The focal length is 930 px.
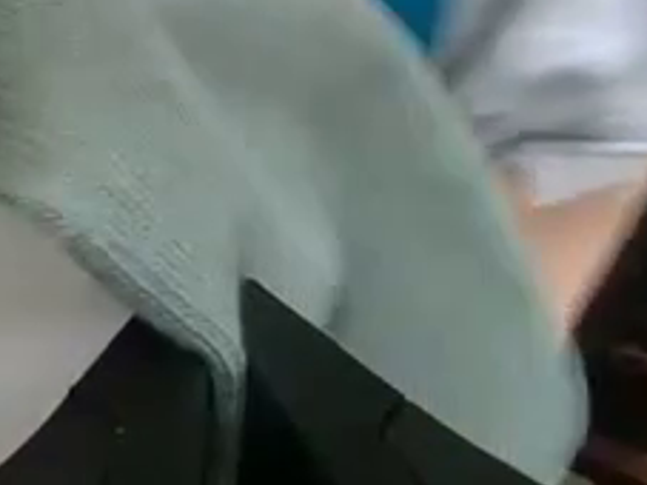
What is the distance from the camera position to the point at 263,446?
7.7 cm

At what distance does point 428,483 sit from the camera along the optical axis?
6.5cm

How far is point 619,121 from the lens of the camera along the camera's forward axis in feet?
0.914

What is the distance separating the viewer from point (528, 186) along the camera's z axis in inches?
11.38

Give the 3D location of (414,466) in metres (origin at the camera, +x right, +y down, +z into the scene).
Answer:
(0.006, 0.015, 0.067)

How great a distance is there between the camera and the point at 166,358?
0.080 metres

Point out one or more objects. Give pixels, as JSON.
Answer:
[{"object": "pale green-grey cloth", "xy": [138, 132]}]

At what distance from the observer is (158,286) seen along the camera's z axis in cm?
9.3

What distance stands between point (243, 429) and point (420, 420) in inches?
0.66

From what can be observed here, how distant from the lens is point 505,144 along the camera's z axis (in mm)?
267

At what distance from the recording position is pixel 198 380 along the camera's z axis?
78 millimetres

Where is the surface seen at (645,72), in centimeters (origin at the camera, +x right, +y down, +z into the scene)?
(8.5, -4.7, 27.2)
